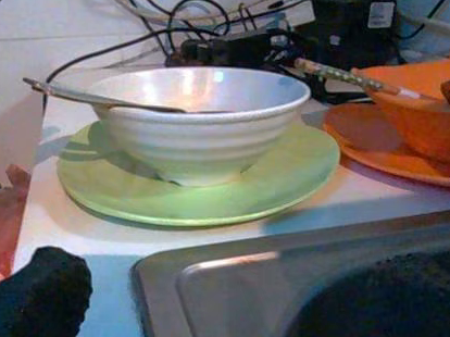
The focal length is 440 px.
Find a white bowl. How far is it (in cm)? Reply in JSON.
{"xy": [197, 149], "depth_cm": 27.3}
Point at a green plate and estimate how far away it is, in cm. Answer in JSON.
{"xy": [100, 176], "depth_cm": 32.6}
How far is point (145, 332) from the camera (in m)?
0.20
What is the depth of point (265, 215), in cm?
27.0
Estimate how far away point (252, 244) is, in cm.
25.6
